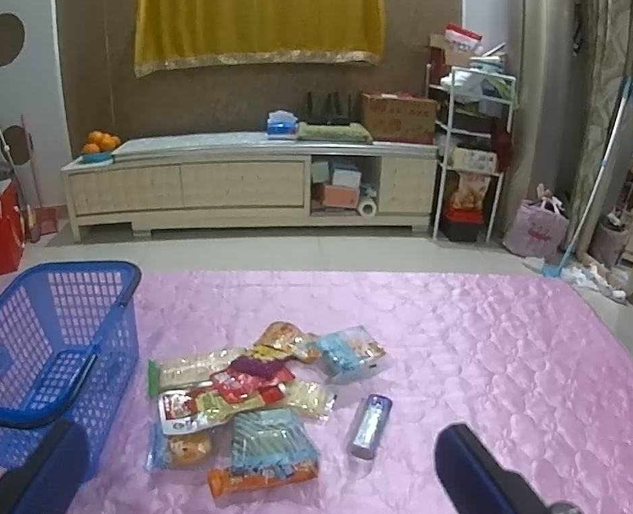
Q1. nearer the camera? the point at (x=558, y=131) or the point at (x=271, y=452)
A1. The point at (x=271, y=452).

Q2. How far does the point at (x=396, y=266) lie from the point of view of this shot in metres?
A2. 1.73m.

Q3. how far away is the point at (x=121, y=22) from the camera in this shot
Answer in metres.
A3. 1.70m.

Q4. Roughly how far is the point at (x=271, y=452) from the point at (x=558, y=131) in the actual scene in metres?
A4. 2.05m.

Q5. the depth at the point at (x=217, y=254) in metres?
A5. 1.74m.

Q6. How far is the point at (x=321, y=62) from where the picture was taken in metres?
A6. 1.87m.

